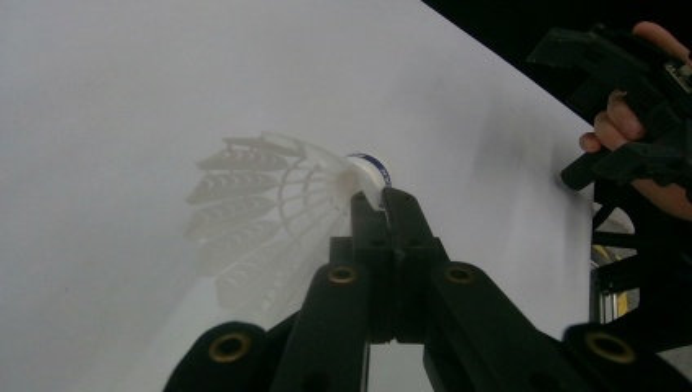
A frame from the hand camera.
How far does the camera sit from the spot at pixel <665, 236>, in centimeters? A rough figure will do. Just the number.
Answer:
33
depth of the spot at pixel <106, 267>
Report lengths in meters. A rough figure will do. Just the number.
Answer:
0.16
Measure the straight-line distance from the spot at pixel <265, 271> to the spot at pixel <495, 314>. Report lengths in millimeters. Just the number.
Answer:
138
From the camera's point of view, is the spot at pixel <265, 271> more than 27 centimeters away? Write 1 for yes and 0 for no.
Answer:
0
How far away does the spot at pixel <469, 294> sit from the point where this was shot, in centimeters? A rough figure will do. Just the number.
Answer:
7
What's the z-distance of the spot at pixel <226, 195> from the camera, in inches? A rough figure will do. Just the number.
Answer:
7
